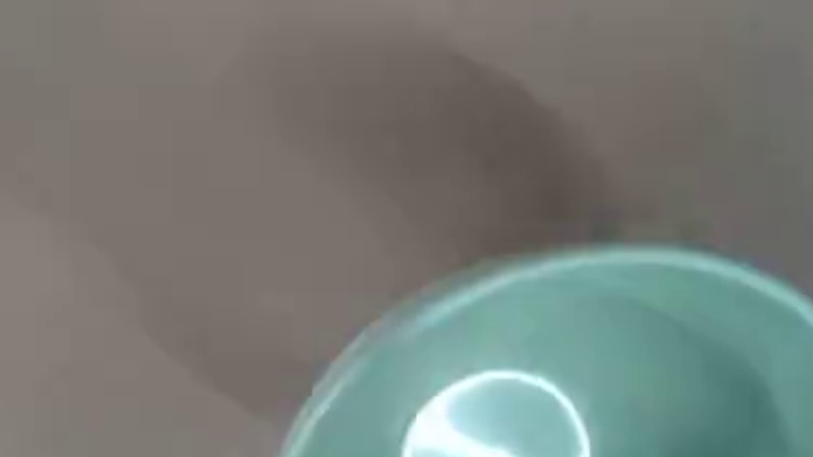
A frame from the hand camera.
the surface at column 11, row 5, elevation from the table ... 0 cm
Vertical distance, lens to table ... 21 cm
